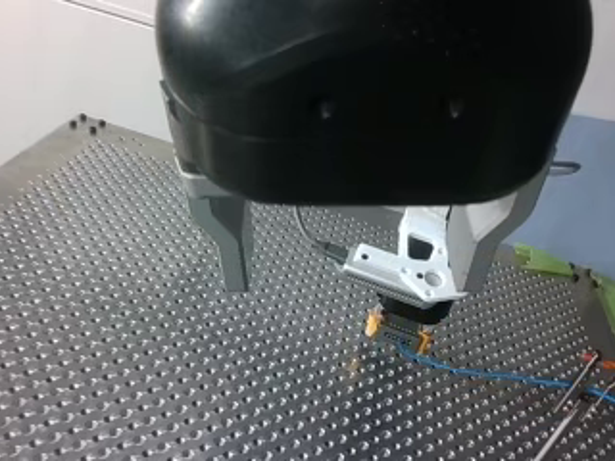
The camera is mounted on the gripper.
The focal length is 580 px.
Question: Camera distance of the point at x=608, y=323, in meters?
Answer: It's roughly 0.780 meters from the lens.

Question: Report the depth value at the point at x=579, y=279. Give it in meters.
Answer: Estimated at 0.859 meters.

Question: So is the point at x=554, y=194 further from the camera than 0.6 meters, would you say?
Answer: Yes.

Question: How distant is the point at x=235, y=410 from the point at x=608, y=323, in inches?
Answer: It's about 21.3 inches.

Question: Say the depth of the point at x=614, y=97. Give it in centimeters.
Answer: Roughly 124.9 centimeters.

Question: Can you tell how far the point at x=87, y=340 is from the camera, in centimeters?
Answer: Looks like 53.3 centimeters.

